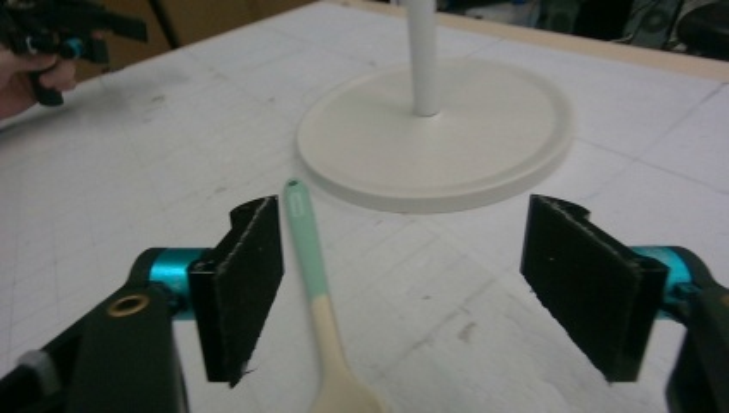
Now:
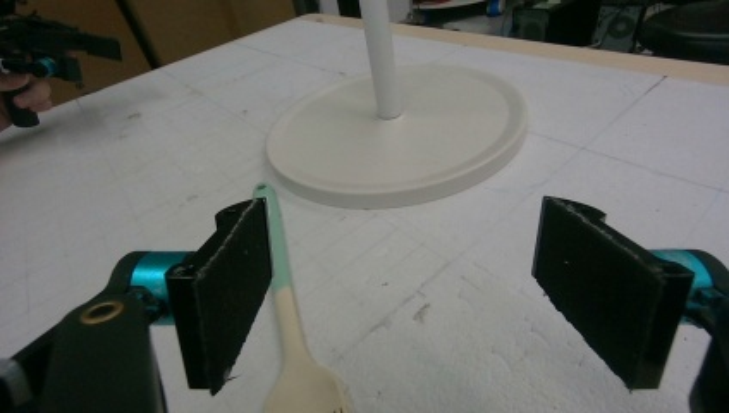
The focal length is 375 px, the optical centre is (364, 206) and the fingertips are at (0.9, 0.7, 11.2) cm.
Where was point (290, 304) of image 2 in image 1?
[327, 314]
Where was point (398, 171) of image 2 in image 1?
[437, 174]
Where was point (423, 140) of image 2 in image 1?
[463, 141]
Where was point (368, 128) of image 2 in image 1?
[403, 125]
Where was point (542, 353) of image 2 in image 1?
[600, 387]
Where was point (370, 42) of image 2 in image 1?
[413, 33]
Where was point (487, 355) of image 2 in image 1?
[539, 384]
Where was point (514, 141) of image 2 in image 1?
[562, 148]
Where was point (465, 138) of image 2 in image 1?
[508, 142]
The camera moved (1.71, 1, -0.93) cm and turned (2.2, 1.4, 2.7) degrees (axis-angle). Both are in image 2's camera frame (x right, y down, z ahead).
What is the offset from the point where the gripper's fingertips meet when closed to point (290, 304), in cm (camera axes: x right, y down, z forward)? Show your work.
Match in image 1: (327, 314)
Lens distortion: small
Corrected for the turn = (327, 314) rotated by (-2.2, -1.4, -2.7) degrees = (323, 332)
Disparity in x = 323 - 290 = 33 px
Pixels from centre = 323 - 364 = -41 px
Depth = (focal length * move right - pixels from centre * move ahead) / disparity = (375 * 1.71 - (-41) * (-0.93)) / 33 = (641.25 - 38.13) / 33 = 603.12 / 33 = 18.3 cm
Right of the camera = (x - centre x) * depth / focal length = (290 - 364) * 18.3 / 375 = -3.6 cm
Down from the camera = (y - centre y) * depth / focal length = (304 - 206) * 18.3 / 375 = 4.8 cm
From the fingertips = (right, down, depth) - fingertips = (-3.6, 4.8, 18.3) - (0.9, 0.7, 11.2) = (-4.5, 4.1, 7.1) cm
Between the fingers? no
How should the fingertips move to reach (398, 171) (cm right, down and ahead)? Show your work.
Match in image 1: (437, 174)
Lens distortion: small
Corrected for the turn = (437, 174) rotated by (-2.2, -1.4, -2.7) degrees = (426, 185)
Disparity in x = 426 - 398 = 28 px
Pixels from centre = 426 - 364 = 62 px
Depth = (focal length * move right - pixels from centre * move ahead) / disparity = (375 * 1.71 - 62 * (-0.93)) / 28 = (641.25 - (-57.66)) / 28 = 698.91 / 28 = 25.0 cm
Right of the camera = (x - centre x) * depth / focal length = (398 - 364) * 25.0 / 375 = 2.3 cm
Down from the camera = (y - centre y) * depth / focal length = (171 - 206) * 25.0 / 375 = -2.3 cm
From the fingertips = (right, down, depth) - fingertips = (2.3, -2.3, 25.0) - (0.9, 0.7, 11.2) = (1.4, -3.0, 13.8) cm
Between the fingers? no
